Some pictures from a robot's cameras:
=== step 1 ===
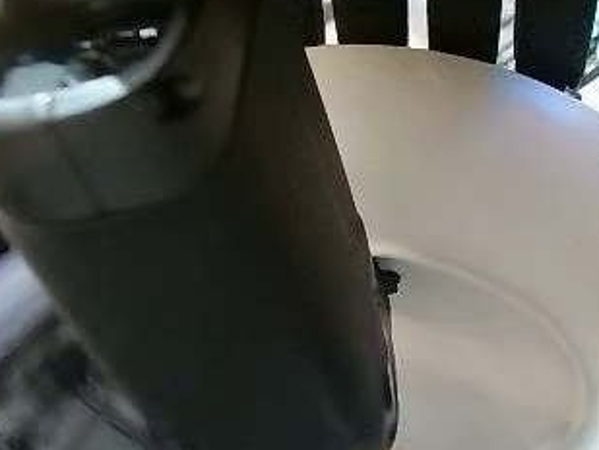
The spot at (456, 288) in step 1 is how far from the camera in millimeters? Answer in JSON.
{"answer_mm": 102}

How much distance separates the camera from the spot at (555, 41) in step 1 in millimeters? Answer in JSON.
{"answer_mm": 110}

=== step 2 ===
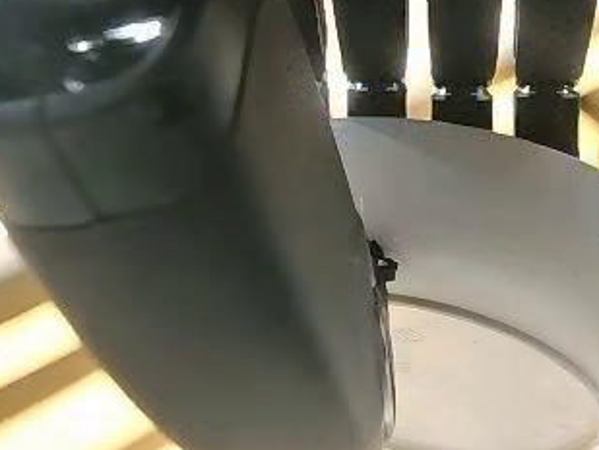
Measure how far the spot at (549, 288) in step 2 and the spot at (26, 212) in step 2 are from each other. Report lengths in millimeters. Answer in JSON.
{"answer_mm": 89}

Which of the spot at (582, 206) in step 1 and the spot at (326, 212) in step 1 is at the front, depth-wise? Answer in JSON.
{"answer": "spot at (326, 212) in step 1"}

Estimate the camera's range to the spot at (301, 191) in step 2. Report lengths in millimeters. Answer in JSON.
{"answer_mm": 67}

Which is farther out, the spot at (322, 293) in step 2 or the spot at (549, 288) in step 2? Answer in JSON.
{"answer": "spot at (549, 288) in step 2"}

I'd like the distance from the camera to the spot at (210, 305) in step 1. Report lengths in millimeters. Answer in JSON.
{"answer_mm": 61}

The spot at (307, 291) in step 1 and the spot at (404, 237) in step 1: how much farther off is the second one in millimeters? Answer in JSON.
{"answer_mm": 36}

